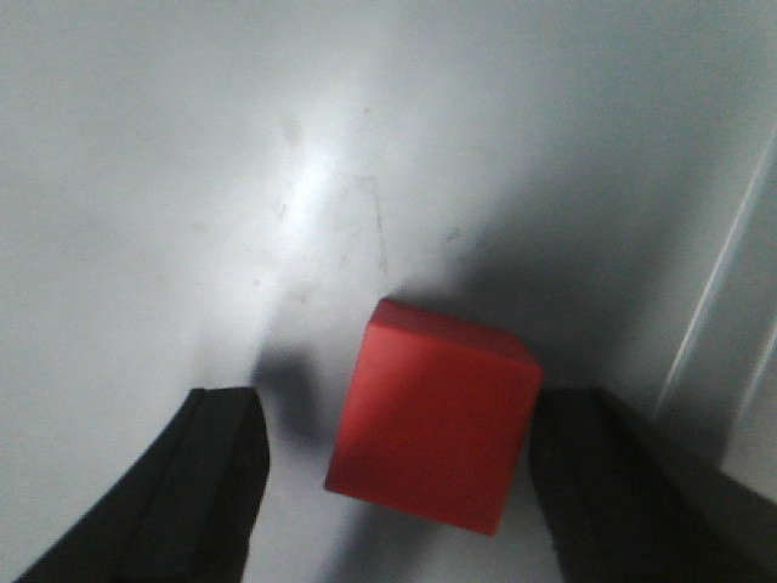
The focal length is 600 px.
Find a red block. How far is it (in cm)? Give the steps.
Location: (438, 419)
Endpoints: (407, 513), (463, 322)
Apparent span = sqrt((463 - 407)^2 + (513 - 322)^2) = 199 px
Actual span ≈ 4.0 cm
Distance from the camera = focal length * actual span / apparent span = 600 * 4.0 / 199 = 12.1 cm
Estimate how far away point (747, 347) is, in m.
0.138
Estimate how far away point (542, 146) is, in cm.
13.5
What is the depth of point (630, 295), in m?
0.137
